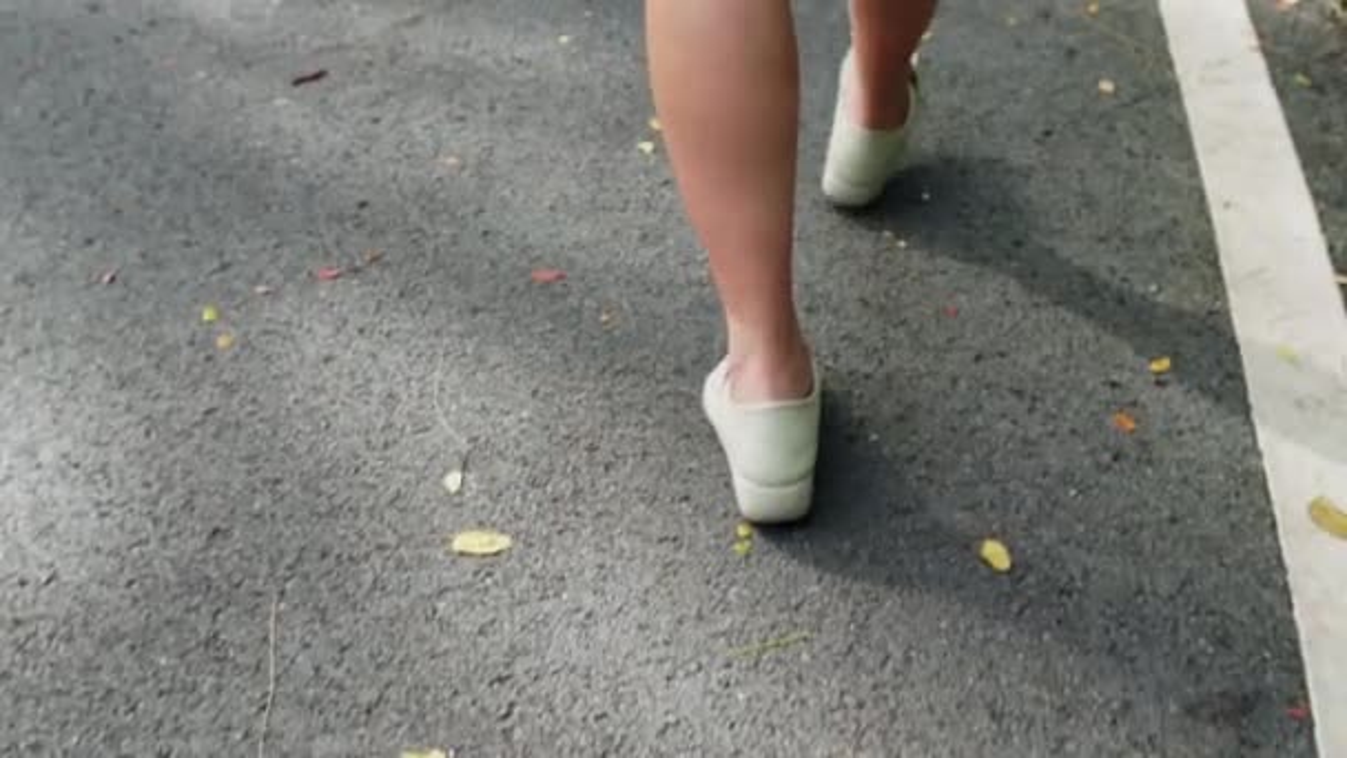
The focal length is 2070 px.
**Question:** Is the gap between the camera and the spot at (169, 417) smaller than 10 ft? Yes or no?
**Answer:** yes

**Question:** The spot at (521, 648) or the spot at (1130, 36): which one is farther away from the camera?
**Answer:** the spot at (1130, 36)

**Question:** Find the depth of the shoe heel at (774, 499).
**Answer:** 5.4 ft

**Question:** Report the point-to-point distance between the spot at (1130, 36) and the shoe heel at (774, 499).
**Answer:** 3.1 ft

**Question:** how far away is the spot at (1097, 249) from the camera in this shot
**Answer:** 6.5 ft

